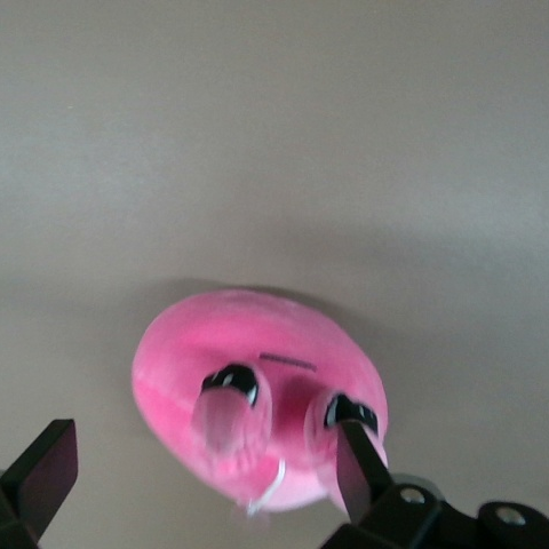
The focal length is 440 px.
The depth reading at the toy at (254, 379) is 24 centimeters.
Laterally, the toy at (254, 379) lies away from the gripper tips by 2 centimeters to the right.
